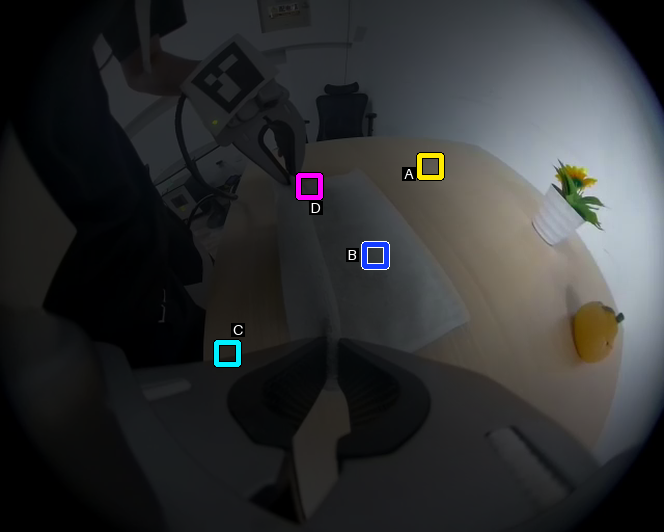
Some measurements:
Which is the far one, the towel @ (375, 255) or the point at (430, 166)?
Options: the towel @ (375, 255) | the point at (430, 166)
the point at (430, 166)
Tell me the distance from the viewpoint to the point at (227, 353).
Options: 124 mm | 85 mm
124 mm
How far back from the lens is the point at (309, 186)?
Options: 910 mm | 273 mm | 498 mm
273 mm
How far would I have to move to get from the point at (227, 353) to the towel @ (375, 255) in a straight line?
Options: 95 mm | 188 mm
188 mm
